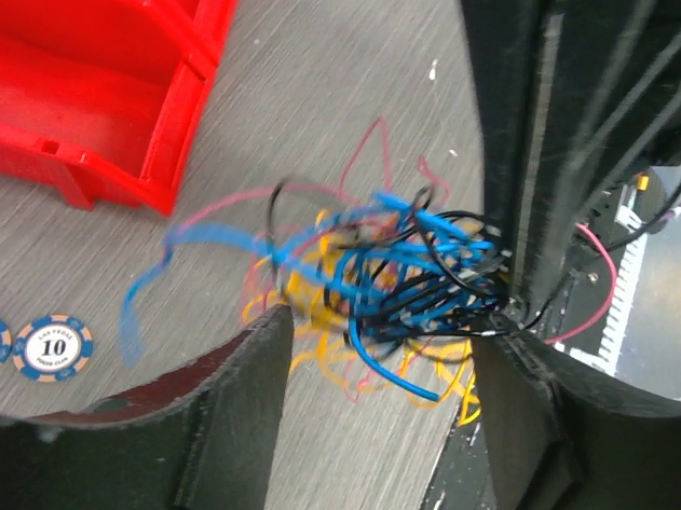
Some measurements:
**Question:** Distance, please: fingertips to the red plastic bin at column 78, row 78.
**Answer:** Looks like 12.7in.

